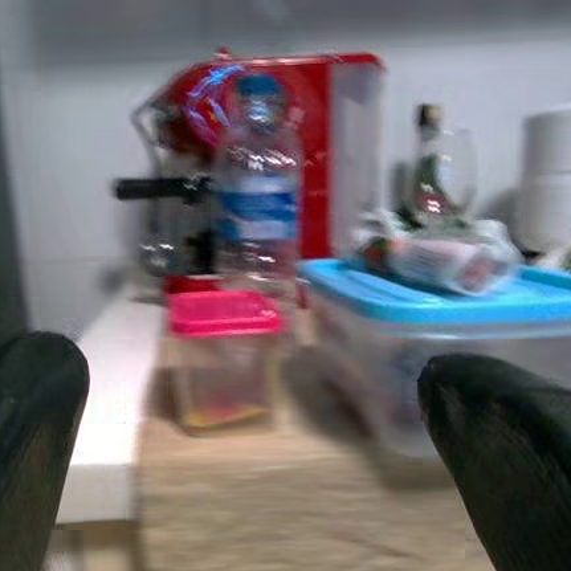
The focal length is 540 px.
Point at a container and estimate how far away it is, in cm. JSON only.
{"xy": [227, 331], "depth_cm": 26.9}
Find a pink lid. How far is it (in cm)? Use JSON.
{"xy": [200, 314], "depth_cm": 28.1}
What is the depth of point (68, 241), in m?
0.80
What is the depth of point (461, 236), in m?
0.25
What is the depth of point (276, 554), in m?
0.25
